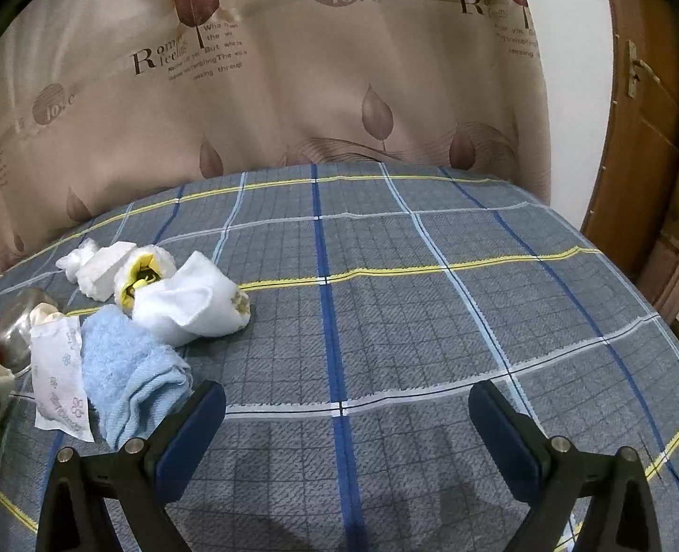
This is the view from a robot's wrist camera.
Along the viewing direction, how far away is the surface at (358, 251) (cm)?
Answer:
I'd say 25.5 cm.
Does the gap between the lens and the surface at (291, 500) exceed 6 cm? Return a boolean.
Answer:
True
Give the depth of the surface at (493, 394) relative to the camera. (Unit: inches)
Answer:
That's 3.3 in.
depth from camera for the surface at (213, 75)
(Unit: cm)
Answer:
About 30.6 cm from the camera.
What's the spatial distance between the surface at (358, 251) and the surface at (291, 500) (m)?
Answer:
I get 0.201 m.
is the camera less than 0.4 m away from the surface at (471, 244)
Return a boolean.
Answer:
True
